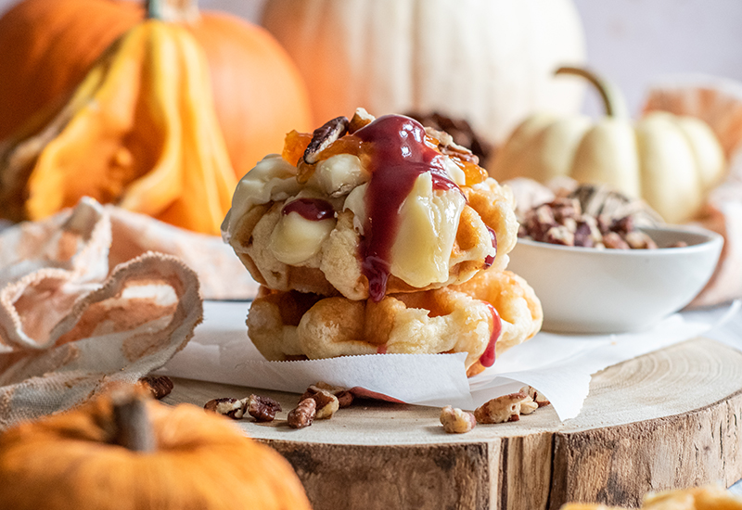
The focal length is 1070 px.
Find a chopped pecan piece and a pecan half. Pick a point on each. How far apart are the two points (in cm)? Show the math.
Chopped pecan piece: at (501, 409), depth ≈ 32.3 cm
Pecan half: at (325, 137), depth ≈ 34.1 cm
Difference across the image ≈ 10.0 cm
Depth difference = 34.1 - 32.3 = 1.8 cm
Total distance = sqrt(difference across the image^2 + depth difference^2) = sqrt(10.0^2 + 1.8^2) = 10.2 cm
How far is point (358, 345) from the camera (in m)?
0.344
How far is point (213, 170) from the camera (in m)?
0.607
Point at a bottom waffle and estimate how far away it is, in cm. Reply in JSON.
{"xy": [400, 321], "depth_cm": 34.1}
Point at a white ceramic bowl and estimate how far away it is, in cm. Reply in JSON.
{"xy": [617, 279], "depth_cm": 42.0}
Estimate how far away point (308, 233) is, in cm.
33.6
